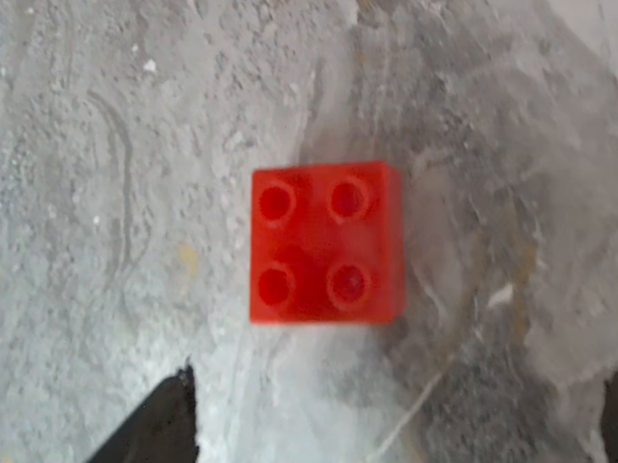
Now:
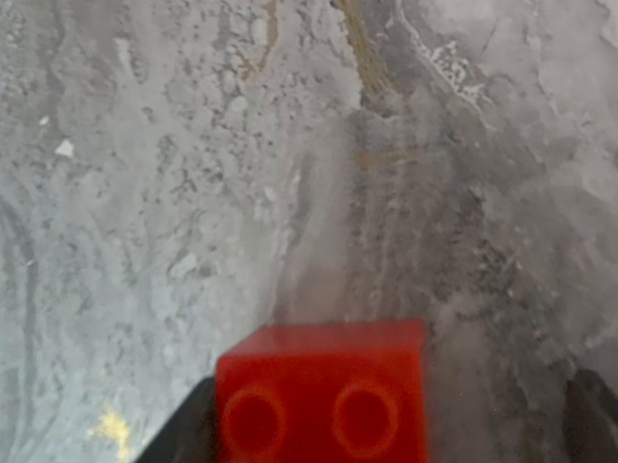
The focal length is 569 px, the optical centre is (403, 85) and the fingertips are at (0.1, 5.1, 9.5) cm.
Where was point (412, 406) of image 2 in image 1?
[379, 190]
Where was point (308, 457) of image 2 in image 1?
[309, 223]
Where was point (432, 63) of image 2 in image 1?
out of view
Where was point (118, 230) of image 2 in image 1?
[188, 119]
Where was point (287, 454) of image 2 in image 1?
[295, 221]
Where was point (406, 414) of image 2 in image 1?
[374, 195]
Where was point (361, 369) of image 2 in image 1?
[346, 170]
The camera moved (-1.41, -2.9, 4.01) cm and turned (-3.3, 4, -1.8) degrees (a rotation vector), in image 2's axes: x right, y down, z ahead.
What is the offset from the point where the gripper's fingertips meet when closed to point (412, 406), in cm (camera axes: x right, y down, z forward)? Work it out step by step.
Same point in image 1: (379, 190)
Lens distortion: small
Corrected for the turn = (379, 190) rotated by (3.3, -4, 1.8) degrees = (337, 155)
Shift in y = 155 - 406 = -251 px
Pixels from centre = 155 - 85 = 70 px
Depth = (focal length * move down - pixels from centre * move ahead) / shift = (569 * (-2.9) - 70 * 4.01) / (-251) = (-1650.1 - 280.7) / (-251) = -1930.8 / (-251) = 7.7 cm
Right of the camera ≈ 0.1 cm
Down from the camera ≈ 4.1 cm
From the fingertips = (right, down, depth) - fingertips = (0.1, 4.1, 7.7) - (0.1, 5.1, 9.5) = (0.0, -1.0, -1.8) cm
Between the fingers? maybe
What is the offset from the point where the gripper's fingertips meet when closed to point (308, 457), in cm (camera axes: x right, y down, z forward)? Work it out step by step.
Same point in image 1: (309, 223)
Lens distortion: small
Corrected for the turn = (309, 223) rotated by (3.3, -4, 1.8) degrees = (265, 187)
Shift in y = 187 - 457 = -270 px
Pixels from centre = 187 - 85 = 102 px
Depth = (focal length * move down - pixels from centre * move ahead) / shift = (569 * (-2.9) - 102 * 4.01) / (-270) = (-1650.1 - 409.02) / (-270) = -2059.12 / (-270) = 7.6 cm
Right of the camera ≈ -1.3 cm
Down from the camera ≈ 4.7 cm
From the fingertips = (right, down, depth) - fingertips = (-1.3, 4.7, 7.6) - (0.1, 5.1, 9.5) = (-1.4, -0.4, -1.9) cm
Between the fingers? maybe
